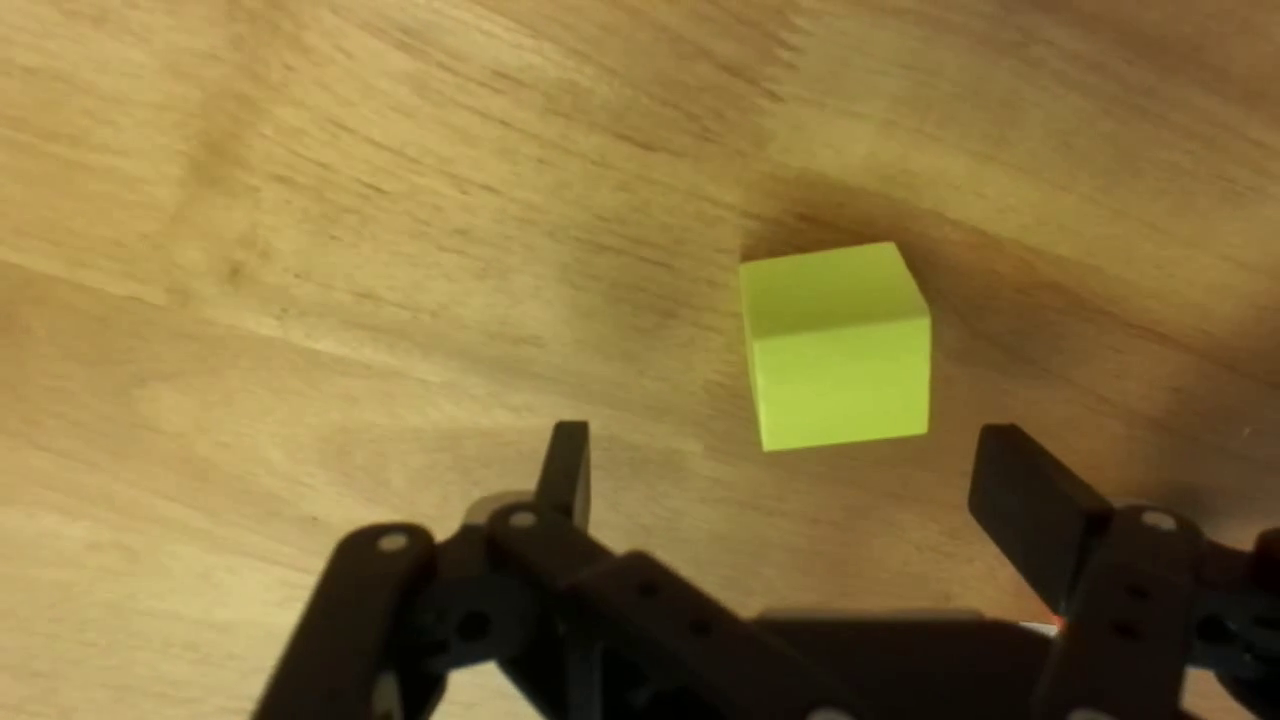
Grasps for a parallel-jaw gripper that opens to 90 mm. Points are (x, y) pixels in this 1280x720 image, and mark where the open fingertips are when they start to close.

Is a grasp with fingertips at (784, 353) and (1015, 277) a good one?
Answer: No

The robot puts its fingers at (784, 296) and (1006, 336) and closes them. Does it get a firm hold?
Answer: No

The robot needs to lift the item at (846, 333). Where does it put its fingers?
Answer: [[693, 344], [951, 308]]

